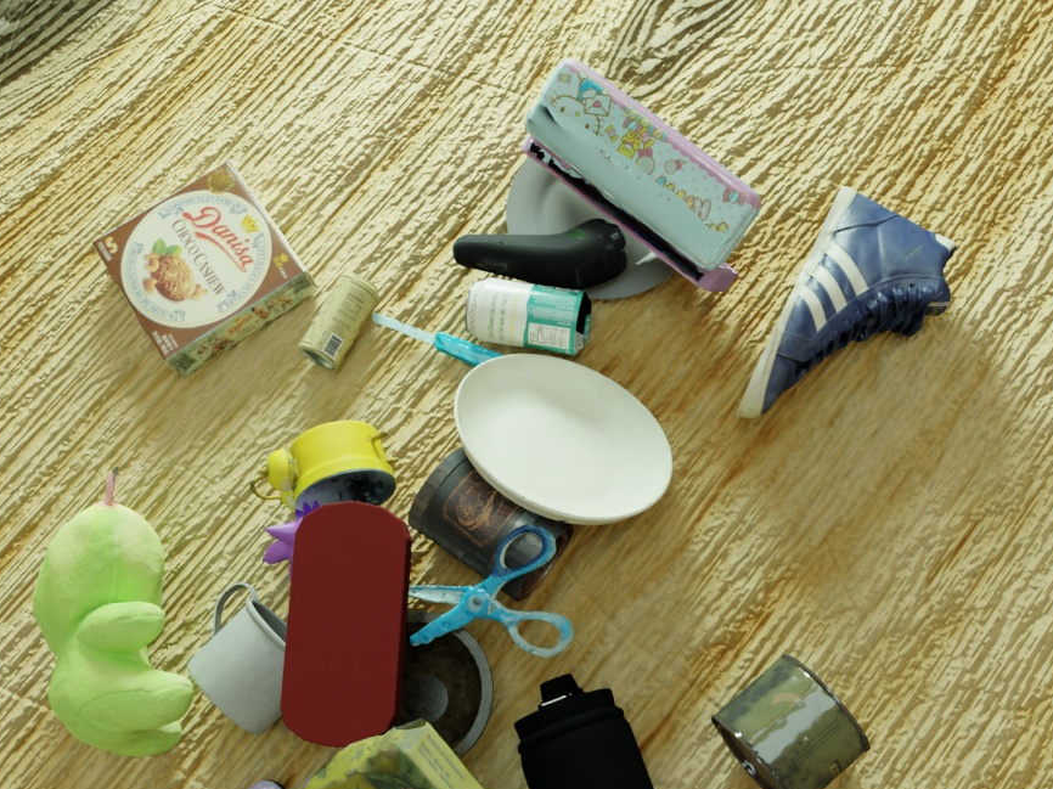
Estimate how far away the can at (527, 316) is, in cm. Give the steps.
Opposite edges: (465, 306), (589, 325)
Actual span across the view ≈ 10.7 cm
Span in the image = sqrt((589 - 465)^2 + (325 - 306)^2) = 125 px
Focal length ≈ 1120 px
Distance = focal length * actual span / span in the image = 1120 * 10.7 / 125 = 95.9 cm
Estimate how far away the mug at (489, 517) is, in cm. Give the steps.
Opposite edges: (425, 480), (550, 569)
Actual span across the view ≈ 12.2 cm
Span in the image = sqrt((550 - 425)^2 + (569 - 480)^2) = 153 px
Distance = focal length * actual span / span in the image = 1120 * 12.2 / 153 = 89.3 cm
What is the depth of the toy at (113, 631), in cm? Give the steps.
Opposite edges: (111, 468), (175, 746)
Actual span across the view ≈ 21.7 cm
Span in the image = sqrt((175 - 111)^2 + (746 - 468)^2) = 285 px
Distance = focal length * actual span / span in the image = 1120 * 21.7 / 285 = 85.3 cm
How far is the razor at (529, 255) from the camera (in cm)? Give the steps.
Opposite edges: (455, 261), (626, 239)
Actual span across the view ≈ 14.9 cm
Span in the image = sqrt((626 - 455)^2 + (261 - 239)^2) = 172 px
Distance = focal length * actual span / span in the image = 1120 * 14.9 / 172 = 97.0 cm
